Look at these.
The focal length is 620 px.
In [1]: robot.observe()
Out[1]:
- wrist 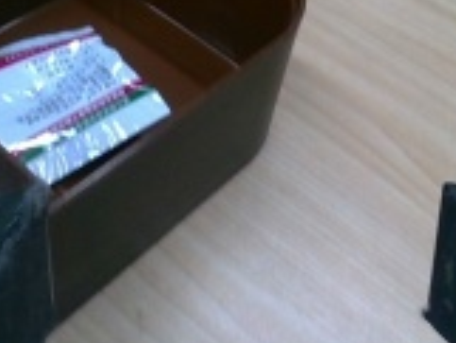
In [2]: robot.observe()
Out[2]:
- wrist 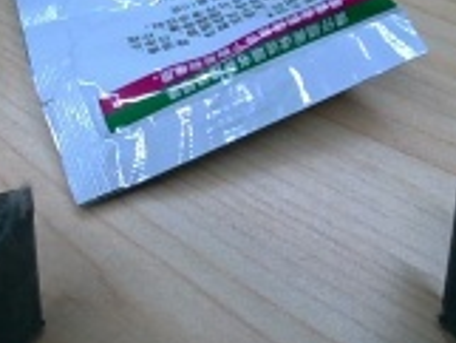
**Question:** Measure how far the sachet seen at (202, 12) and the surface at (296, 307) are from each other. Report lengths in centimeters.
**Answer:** 6.1 cm

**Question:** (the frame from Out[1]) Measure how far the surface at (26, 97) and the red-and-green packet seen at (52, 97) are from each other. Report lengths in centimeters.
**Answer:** 1.0 cm

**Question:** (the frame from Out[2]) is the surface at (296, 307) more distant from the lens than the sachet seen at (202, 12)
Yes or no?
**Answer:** no

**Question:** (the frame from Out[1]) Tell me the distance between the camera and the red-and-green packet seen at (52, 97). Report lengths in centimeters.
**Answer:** 23.2 cm

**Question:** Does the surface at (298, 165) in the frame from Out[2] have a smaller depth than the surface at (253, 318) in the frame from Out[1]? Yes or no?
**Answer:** yes

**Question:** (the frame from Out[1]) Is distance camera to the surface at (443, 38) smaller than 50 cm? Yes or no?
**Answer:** yes

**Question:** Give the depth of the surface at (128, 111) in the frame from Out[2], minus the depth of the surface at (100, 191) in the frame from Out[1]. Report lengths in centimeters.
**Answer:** -4.6 cm

